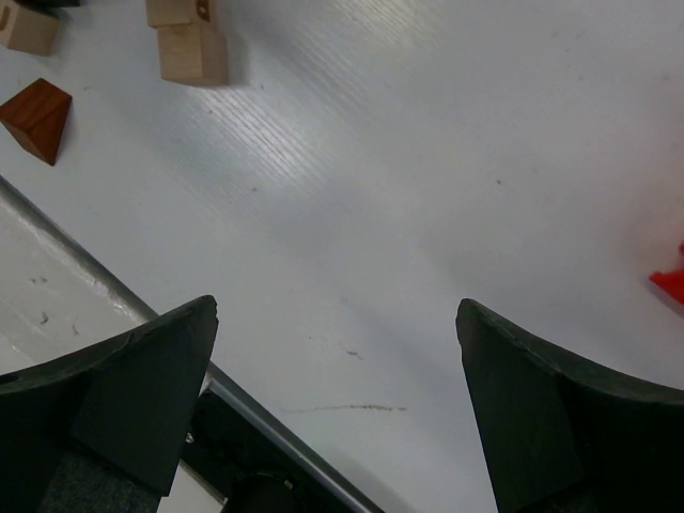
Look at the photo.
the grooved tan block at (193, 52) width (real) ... 4.0 centimeters
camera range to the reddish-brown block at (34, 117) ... 29.3 centimeters
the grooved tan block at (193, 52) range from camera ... 24.8 centimeters
